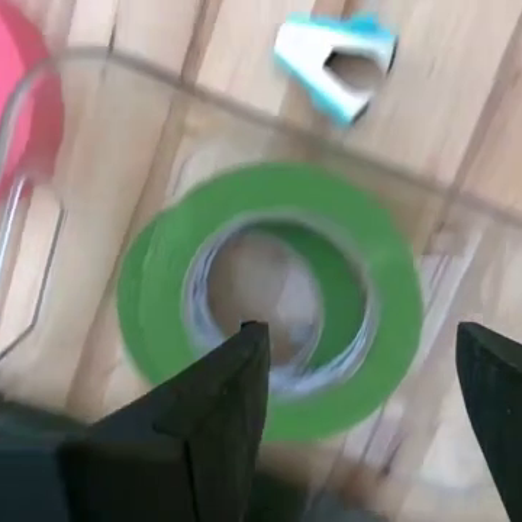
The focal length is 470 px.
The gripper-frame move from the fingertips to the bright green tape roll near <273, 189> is 1 inch to the left, 1 inch up and 4 inches forward.
